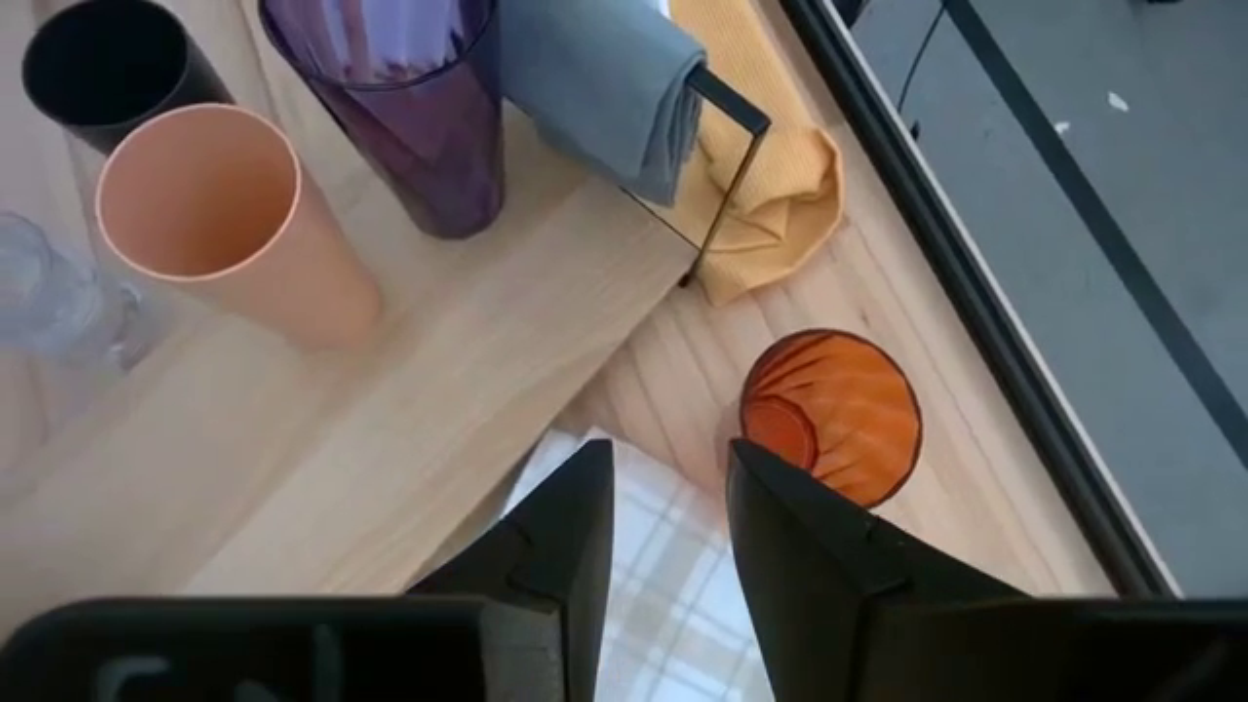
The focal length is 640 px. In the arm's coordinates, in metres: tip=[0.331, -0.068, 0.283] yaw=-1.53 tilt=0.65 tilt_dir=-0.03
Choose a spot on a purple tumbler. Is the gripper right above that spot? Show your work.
Purple tumbler: at (392, 57)
Where the gripper would land: (617, 516)
Gap right in the picture ≈ -0.113 m
Gap up in the picture ≈ 0.208 m
Picture right, in the arm's axes = (cos(yaw), sin(yaw)) = (cos(-1.53), sin(-1.53)) = (0.041, -0.999)
Picture up, in the arm's axes = (-sin(yaw), cos(yaw)) = (0.999, 0.041)
Move = gap right · picture right + gap up · picture up = -0.113 · (0.041, -0.999) + 0.208 · (0.999, 0.041) = (0.203, 0.121) m
Target = tip + move = (0.331, -0.068) + (0.203, 0.121) = (0.534, 0.053) m
Length of the move = √(0.203² + 0.121²) = 0.236 m
Lined up (within 0.02 m)? 0.236 ≥ 0.02, so no
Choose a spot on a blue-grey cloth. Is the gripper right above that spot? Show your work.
Blue-grey cloth: at (599, 59)
Where the gripper would land: (617, 516)
Gap right in the picture ≈ -0.014 m
Gap up in the picture ≈ 0.188 m
Picture right, in the arm's axes = (cos(yaw), sin(yaw)) = (cos(-1.53), sin(-1.53)) = (0.041, -0.999)
Picture up, in the arm's axes = (-sin(yaw), cos(yaw)) = (0.999, 0.041)
Move = gap right · picture right + gap up · picture up = -0.014 · (0.041, -0.999) + 0.188 · (0.999, 0.041) = (0.187, 0.022) m
Target = tip + move = (0.331, -0.068) + (0.187, 0.022) = (0.518, -0.046) m
Length of the move = √(0.187² + 0.022²) = 0.188 m
Lined up (within 0.02 m)? 0.188 ≥ 0.02, so no
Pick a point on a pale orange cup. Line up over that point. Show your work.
Pale orange cup: at (219, 223)
Where the gripper would land: (617, 516)
Gap right in the picture ≈ -0.192 m
Gap up in the picture ≈ 0.129 m
Picture right, in the arm's axes = (cos(yaw), sin(yaw)) = (cos(-1.53), sin(-1.53)) = (0.041, -0.999)
Picture up, in the arm's axes = (-sin(yaw), cos(yaw)) = (0.999, 0.041)
Move = gap right · picture right + gap up · picture up = -0.192 · (0.041, -0.999) + 0.129 · (0.999, 0.041) = (0.121, 0.197) m
Target = tip + move = (0.331, -0.068) + (0.121, 0.197) = (0.452, 0.129) m
Length of the move = √(0.121² + 0.197²) = 0.231 m
Lined up already (within 0.02 m)? 0.231 ≥ 0.02, so no
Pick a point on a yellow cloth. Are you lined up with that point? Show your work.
Yellow cloth: at (782, 217)
Where the gripper would land: (617, 516)
Gap right in the picture ≈ 0.115 m
Gap up in the picture ≈ 0.201 m
Picture right, in the arm's axes = (cos(yaw), sin(yaw)) = (cos(-1.53), sin(-1.53)) = (0.041, -0.999)
Picture up, in the arm's axes = (-sin(yaw), cos(yaw)) = (0.999, 0.041)
Move = gap right · picture right + gap up · picture up = 0.115 · (0.041, -0.999) + 0.201 · (0.999, 0.041) = (0.206, -0.107) m
Target = tip + move = (0.331, -0.068) + (0.206, -0.107) = (0.537, -0.175) m
Length of the move = √(0.206² + (-0.107)²) = 0.232 m
Lined up (within 0.02 m)? 0.232 ≥ 0.02, so no
